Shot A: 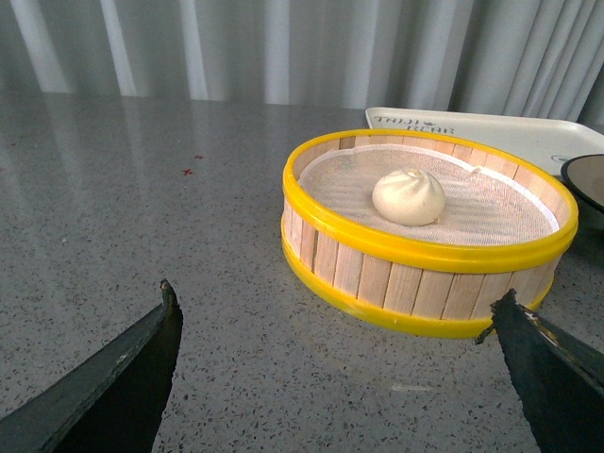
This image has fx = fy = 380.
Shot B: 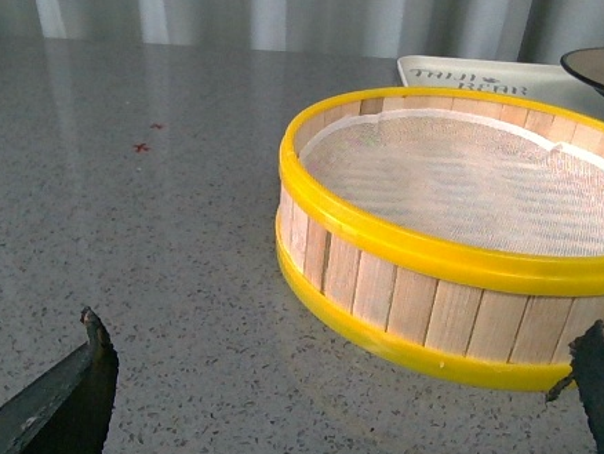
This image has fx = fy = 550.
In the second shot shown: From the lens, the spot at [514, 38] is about 0.721 meters away.
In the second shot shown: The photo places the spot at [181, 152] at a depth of 0.438 meters.
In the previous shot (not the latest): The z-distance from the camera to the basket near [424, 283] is 0.216 meters.
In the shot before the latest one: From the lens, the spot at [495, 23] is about 0.646 meters away.
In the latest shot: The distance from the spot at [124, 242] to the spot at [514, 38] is 0.607 meters.
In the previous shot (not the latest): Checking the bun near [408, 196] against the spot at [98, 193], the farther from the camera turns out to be the spot at [98, 193].
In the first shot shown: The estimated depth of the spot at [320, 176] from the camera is 0.350 meters.
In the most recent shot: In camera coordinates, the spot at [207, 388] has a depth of 0.231 meters.
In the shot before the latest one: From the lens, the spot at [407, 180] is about 0.292 meters away.
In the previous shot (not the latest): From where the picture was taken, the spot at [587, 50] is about 0.644 meters away.
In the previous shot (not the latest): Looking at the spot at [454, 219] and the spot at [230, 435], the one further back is the spot at [454, 219].
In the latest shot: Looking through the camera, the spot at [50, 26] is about 0.713 meters away.
